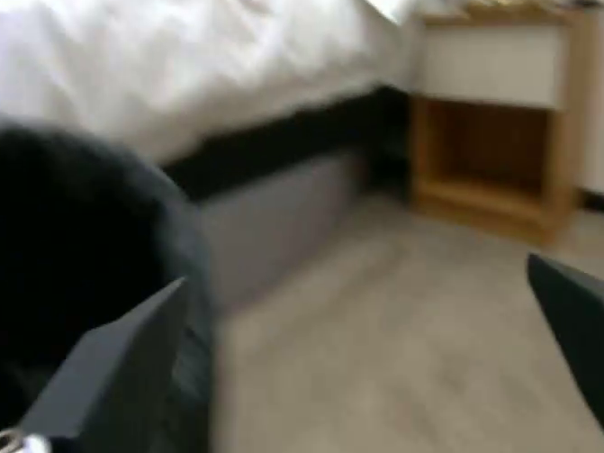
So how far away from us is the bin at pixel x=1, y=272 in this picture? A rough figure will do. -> ~13 in
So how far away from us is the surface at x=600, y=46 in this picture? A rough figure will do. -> ~47 in
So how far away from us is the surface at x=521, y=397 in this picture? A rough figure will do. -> ~27 in
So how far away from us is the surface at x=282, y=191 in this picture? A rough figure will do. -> ~40 in
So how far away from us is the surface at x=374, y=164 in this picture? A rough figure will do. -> ~61 in
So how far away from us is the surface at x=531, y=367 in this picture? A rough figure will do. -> ~29 in
